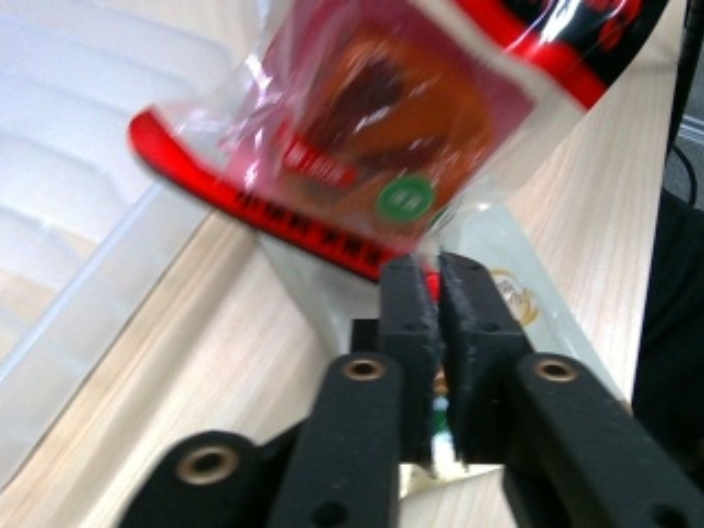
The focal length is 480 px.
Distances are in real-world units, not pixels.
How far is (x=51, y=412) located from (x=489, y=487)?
0.16m

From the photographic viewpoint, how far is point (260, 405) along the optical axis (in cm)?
18.8

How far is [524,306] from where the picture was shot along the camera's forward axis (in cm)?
19.9

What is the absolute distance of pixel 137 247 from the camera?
18.6 centimetres

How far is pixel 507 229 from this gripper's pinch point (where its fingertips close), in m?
0.13

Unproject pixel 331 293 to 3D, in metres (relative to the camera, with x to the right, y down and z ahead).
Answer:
(-0.008, 0.012, 0.199)

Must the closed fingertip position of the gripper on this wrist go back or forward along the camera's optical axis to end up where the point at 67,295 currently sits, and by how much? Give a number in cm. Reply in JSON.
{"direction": "forward", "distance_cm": 4.2}

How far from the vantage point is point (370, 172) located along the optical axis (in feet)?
0.38

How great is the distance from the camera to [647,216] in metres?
0.23

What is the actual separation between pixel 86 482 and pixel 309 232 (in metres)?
0.13

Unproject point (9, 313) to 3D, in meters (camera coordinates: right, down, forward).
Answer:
(-0.141, 0.021, 0.208)

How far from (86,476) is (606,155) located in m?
0.28

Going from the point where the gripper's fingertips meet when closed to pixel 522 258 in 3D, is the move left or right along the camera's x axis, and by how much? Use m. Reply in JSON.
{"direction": "right", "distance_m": 0.061}

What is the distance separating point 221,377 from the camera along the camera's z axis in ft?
0.64

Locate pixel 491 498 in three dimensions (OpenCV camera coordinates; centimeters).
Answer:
(5.1, 8.5, 16.9)

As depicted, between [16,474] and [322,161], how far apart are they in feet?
0.53

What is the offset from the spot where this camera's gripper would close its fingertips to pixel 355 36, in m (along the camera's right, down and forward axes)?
(-0.017, -0.070, 0.018)

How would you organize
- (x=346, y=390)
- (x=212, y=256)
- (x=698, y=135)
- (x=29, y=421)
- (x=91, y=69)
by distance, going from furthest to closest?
(x=698, y=135) > (x=91, y=69) > (x=212, y=256) > (x=29, y=421) > (x=346, y=390)

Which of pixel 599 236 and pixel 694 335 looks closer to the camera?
pixel 599 236

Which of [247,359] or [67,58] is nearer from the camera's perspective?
[247,359]

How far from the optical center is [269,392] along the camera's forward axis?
0.19 meters

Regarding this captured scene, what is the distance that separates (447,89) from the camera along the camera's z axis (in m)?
0.12

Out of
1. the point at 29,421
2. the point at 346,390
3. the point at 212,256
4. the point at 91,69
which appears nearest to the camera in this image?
the point at 346,390

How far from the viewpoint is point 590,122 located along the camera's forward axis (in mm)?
268

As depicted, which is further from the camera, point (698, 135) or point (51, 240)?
point (698, 135)

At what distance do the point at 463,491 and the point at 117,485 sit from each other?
12.3 centimetres

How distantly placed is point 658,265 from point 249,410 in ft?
0.83
